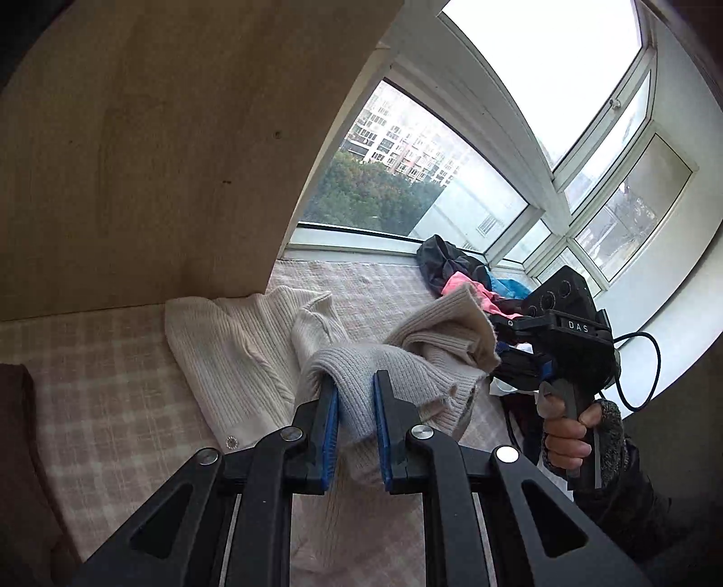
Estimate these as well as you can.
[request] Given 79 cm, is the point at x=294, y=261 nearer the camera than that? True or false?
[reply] true
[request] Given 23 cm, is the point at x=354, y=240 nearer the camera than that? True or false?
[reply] false
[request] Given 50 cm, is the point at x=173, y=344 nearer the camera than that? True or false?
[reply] true
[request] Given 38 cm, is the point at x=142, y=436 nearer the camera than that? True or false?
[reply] true
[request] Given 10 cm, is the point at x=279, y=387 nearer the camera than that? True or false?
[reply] false
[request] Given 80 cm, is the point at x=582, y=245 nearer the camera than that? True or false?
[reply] false
